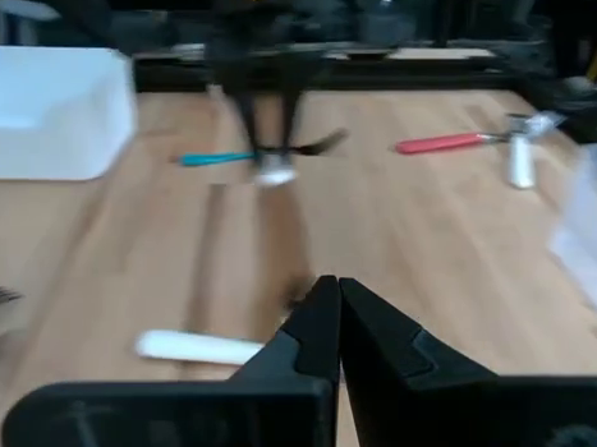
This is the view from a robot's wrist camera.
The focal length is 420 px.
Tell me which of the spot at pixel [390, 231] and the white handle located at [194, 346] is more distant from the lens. The spot at pixel [390, 231].
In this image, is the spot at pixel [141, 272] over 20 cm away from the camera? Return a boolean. True
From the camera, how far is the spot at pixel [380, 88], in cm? Approximately 57.9 cm.
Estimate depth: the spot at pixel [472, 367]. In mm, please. Approximately 61 mm.
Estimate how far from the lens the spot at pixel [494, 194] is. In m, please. Approximately 0.387 m.
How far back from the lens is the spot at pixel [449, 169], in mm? Approximately 422 mm.
